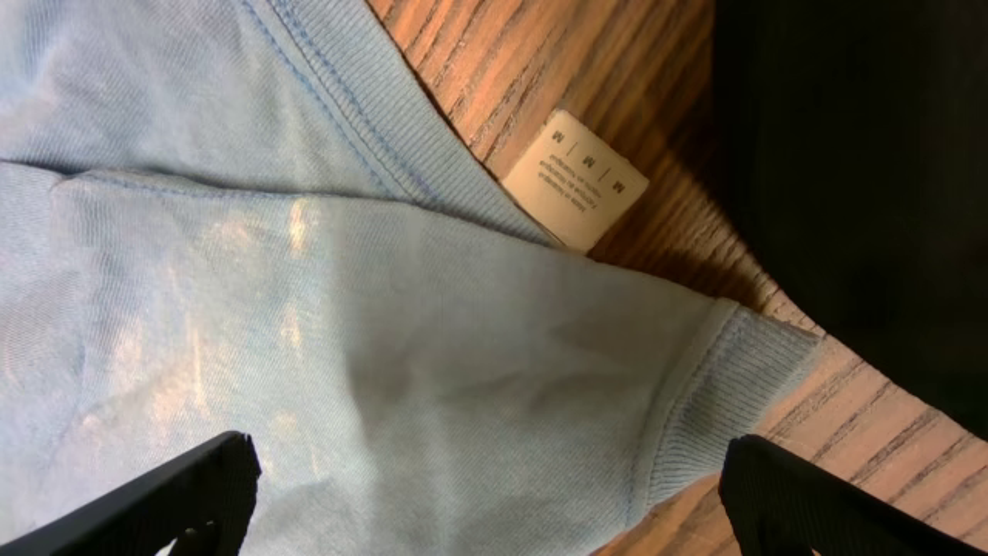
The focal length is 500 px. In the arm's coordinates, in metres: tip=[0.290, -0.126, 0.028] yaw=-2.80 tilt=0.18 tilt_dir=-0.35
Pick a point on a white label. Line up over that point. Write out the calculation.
White label: pixel (575, 184)
Going straight down, the gripper lands at: (507, 376)
Error right in the picture ≈ 0.014 m
Error up in the picture ≈ 0.047 m
Picture right, in the arm's axes = (cos(yaw), sin(yaw)) = (cos(-2.80), sin(-2.80)) = (-0.942, -0.335)
Picture up, in the arm's axes = (-sin(yaw), cos(yaw)) = (0.335, -0.942)
Move = error right × picture right + error up × picture up = 0.014 × (-0.942, -0.335) + 0.047 × (0.335, -0.942) = (0.003, -0.049) m
Goal = tip + move = (0.290, -0.126) + (0.003, -0.049) = (0.293, -0.175) m
Distance to move = √(0.003² + (-0.049)²) = 0.049 m
Lined up already (within 0.02 m)? 0.049 ≥ 0.02, so no
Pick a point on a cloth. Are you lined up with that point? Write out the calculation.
Cloth: pixel (283, 280)
Going straight down, the gripper lands at: (507, 376)
Error right in the picture ≈ -0.061 m
Error up in the picture ≈ 0.020 m
Picture right, in the arm's axes = (cos(yaw), sin(yaw)) = (cos(-2.80), sin(-2.80)) = (-0.942, -0.335)
Picture up, in the arm's axes = (-sin(yaw), cos(yaw)) = (0.335, -0.942)
Move = error right × picture right + error up × picture up = -0.061 × (-0.942, -0.335) + 0.020 × (0.335, -0.942) = (0.064, 0.002) m
Goal = tip + move = (0.290, -0.126) + (0.064, 0.002) = (0.354, -0.124) m
Distance to move = √(0.064² + 0.002²) = 0.064 m
Lined up (within 0.02 m)? 0.064 ≥ 0.02, so no
